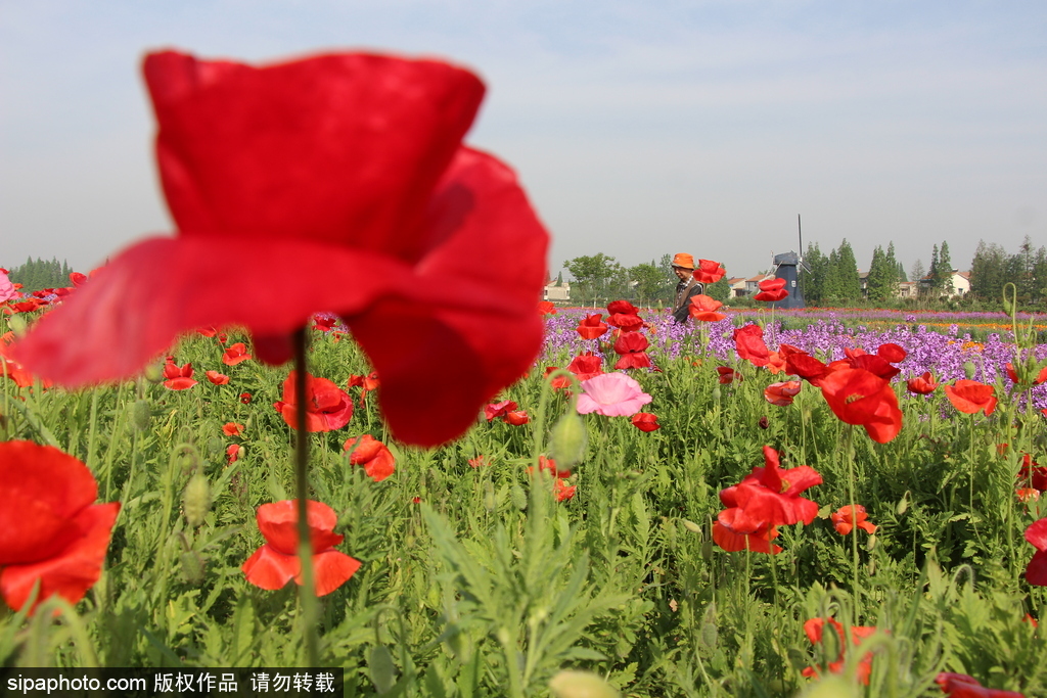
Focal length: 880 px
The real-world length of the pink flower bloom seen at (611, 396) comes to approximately 75 millimetres.
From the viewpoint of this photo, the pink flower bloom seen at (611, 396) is 920 millimetres away.
